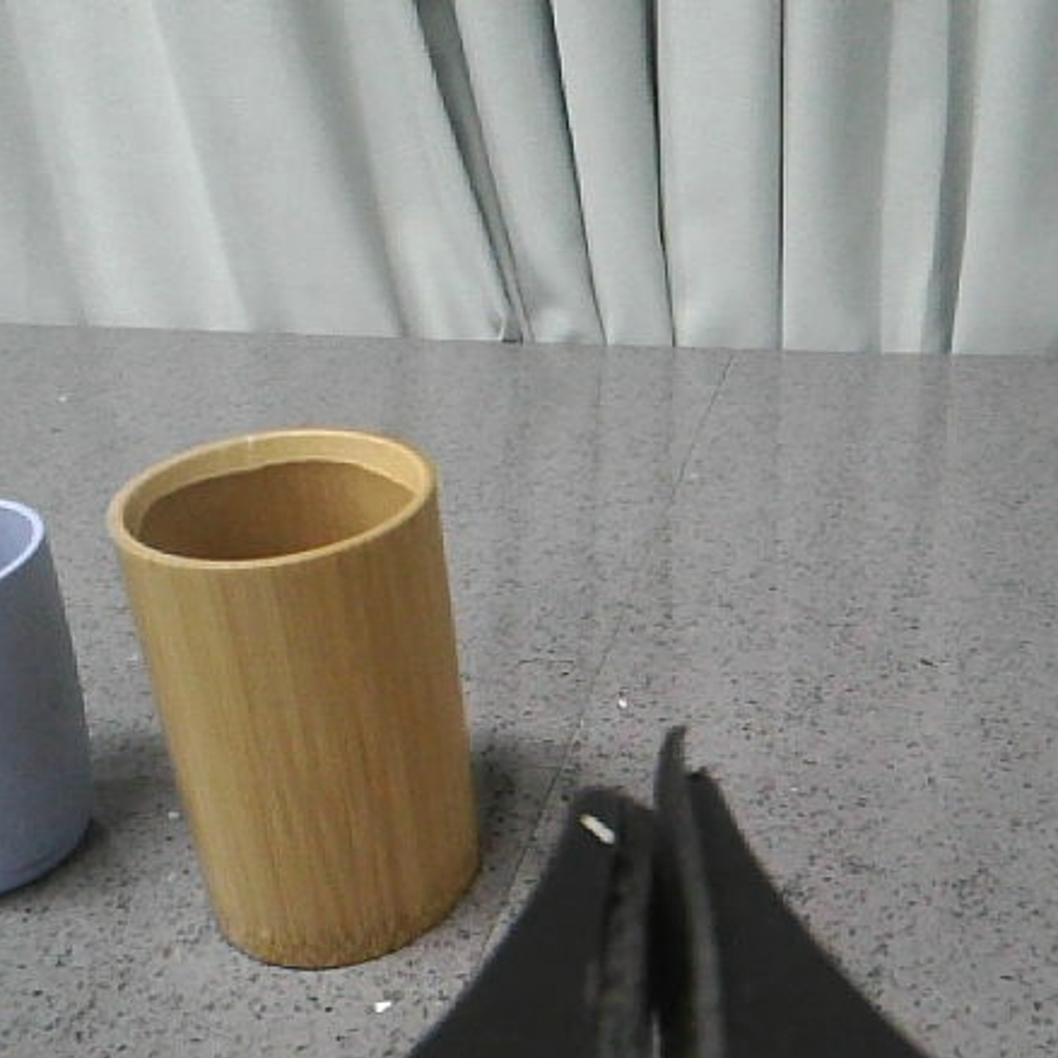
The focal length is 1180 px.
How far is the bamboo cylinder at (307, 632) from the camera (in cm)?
33.4
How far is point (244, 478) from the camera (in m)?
0.340
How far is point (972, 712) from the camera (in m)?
0.425
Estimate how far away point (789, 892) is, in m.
0.352
